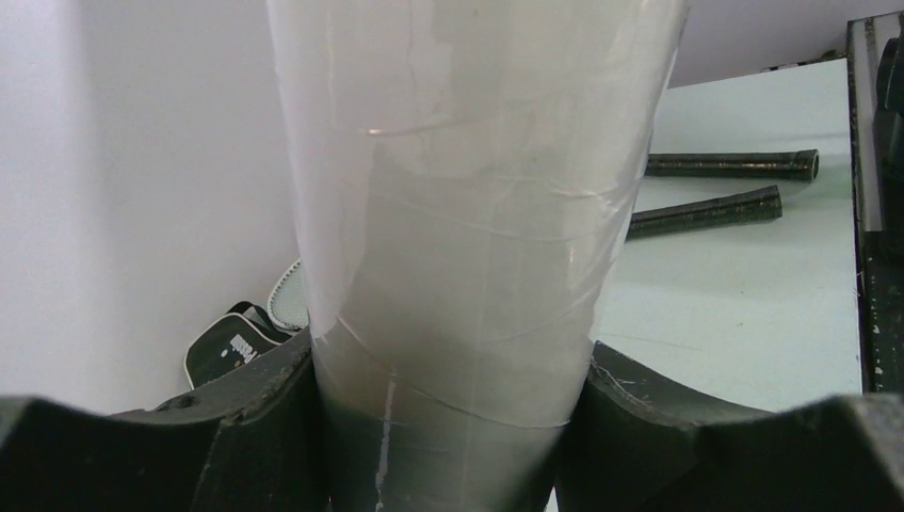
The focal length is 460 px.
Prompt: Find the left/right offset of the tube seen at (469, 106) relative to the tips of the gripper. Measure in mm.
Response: Right 4 millimeters.

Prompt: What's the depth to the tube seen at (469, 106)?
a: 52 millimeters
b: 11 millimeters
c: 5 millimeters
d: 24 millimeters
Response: a: 52 millimeters

